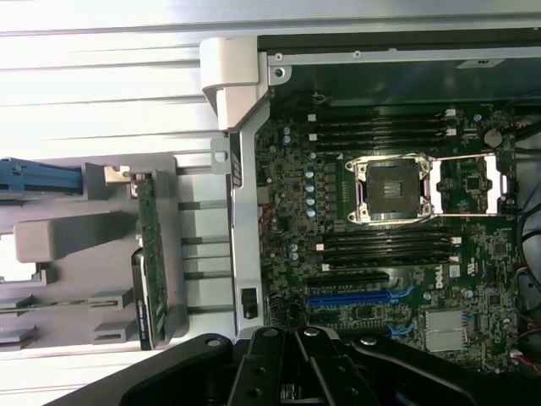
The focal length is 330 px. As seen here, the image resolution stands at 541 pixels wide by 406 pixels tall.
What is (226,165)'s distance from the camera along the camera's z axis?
223mm

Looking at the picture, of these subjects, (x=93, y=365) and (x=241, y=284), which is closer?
(x=241, y=284)

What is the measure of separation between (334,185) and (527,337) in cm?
28.0

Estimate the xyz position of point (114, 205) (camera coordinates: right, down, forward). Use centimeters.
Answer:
(-17.2, -0.2, 36.7)

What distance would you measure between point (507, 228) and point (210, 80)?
0.360 m

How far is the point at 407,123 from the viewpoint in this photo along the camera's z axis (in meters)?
0.358

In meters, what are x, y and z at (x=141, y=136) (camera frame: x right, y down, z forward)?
(-0.143, -0.079, 0.371)

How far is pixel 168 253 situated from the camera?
0.372m

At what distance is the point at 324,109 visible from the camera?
1.138ft

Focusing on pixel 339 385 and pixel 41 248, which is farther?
pixel 41 248

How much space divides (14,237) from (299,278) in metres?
0.255

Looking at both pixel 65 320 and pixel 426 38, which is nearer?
pixel 426 38

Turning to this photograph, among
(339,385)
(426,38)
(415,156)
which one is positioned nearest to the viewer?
(339,385)

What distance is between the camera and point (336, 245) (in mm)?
359

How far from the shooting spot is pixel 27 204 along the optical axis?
1.185 ft

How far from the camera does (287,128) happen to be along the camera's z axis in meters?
0.349

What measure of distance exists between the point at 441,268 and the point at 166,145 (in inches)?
13.22

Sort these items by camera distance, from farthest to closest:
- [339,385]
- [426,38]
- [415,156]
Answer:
1. [415,156]
2. [426,38]
3. [339,385]

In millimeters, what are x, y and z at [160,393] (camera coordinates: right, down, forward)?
(-28, 48, 84)

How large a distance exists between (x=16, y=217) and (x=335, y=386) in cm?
40.9

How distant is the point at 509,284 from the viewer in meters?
0.372

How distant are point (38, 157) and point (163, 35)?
0.641ft

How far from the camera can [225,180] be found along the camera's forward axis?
0.374 m
